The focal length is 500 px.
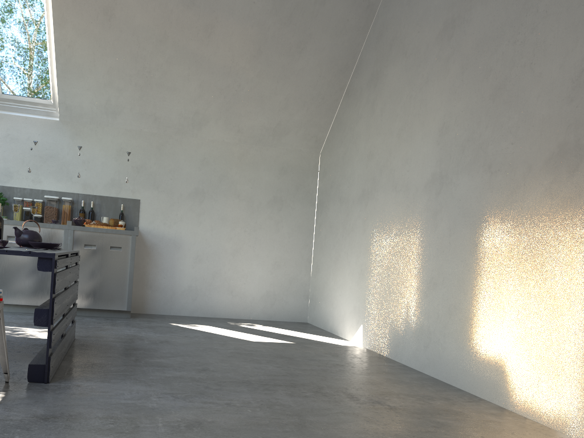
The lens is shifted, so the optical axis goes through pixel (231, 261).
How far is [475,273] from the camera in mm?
3681

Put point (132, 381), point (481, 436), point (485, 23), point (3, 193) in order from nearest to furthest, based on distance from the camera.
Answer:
point (481, 436), point (132, 381), point (485, 23), point (3, 193)

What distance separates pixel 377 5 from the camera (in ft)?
17.9

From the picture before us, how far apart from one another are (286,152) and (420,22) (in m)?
2.52

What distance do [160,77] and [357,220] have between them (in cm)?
284

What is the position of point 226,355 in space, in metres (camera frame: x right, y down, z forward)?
(-0.05, 0.81, 4.31)

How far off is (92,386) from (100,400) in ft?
0.87

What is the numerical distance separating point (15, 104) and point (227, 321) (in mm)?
3747

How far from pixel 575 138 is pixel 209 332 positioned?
369 centimetres

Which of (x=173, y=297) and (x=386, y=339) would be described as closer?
(x=386, y=339)

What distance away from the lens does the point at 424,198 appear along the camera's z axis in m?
4.38

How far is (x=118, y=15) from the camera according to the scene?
17.5ft

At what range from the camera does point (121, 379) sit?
3254 millimetres

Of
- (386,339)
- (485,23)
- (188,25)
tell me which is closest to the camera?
(485,23)

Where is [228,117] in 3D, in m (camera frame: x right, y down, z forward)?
(-0.01, -1.85, 6.38)

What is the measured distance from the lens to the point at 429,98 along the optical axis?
14.5 ft

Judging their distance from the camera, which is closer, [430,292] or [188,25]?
[430,292]

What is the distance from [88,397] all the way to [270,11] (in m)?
4.54

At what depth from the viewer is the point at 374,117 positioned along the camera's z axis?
5.40 meters

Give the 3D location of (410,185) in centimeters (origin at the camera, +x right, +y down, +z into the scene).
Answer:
(168, -71, 462)

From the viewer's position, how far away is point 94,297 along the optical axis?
5.85 meters

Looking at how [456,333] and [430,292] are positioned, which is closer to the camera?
[456,333]

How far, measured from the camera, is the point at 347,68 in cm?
600
